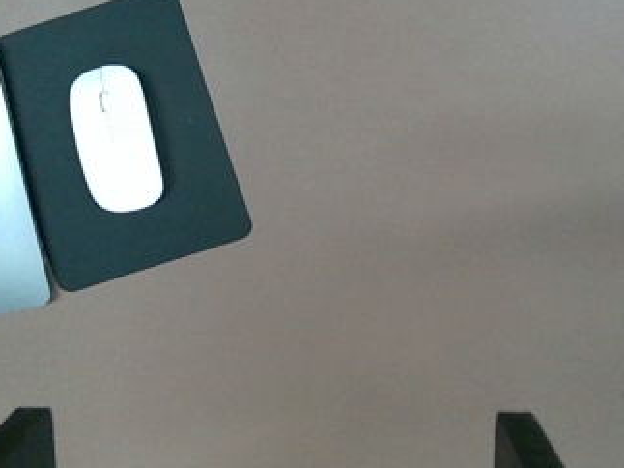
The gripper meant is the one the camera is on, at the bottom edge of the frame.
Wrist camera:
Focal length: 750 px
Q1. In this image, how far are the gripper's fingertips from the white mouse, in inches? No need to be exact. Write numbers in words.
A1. Seventeen inches.

